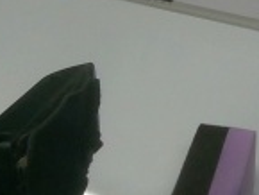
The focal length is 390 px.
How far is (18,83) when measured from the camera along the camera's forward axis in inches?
12.75

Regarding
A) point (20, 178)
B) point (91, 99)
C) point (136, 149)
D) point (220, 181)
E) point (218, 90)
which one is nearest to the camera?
point (20, 178)

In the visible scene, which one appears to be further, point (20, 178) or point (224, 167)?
point (224, 167)

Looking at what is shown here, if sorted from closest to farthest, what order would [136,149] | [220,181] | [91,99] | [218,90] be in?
[91,99], [220,181], [136,149], [218,90]

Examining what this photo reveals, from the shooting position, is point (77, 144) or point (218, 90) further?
point (218, 90)

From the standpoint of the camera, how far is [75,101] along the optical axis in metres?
0.084

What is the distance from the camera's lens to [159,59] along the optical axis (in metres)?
0.320

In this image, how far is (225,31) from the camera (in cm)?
33.8

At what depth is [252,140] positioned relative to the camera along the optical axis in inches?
7.10

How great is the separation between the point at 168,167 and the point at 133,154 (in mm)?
25

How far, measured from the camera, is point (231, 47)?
31.8 centimetres

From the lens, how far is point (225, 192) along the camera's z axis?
0.161 meters

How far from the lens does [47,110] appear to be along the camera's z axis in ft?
0.250

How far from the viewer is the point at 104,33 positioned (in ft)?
1.191

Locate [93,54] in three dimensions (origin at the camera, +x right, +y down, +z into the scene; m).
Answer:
(-0.028, -0.037, 0.339)

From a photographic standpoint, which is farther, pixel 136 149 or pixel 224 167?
pixel 136 149

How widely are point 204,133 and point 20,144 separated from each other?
13.2 cm

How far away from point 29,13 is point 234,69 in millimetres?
222

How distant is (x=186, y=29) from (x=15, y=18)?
17.2 cm

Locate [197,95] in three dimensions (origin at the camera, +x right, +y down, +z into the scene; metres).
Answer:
(0.050, -0.001, 0.281)

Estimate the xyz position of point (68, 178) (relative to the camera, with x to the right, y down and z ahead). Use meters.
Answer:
(-0.012, 0.016, 0.084)

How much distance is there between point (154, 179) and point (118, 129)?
4.9cm
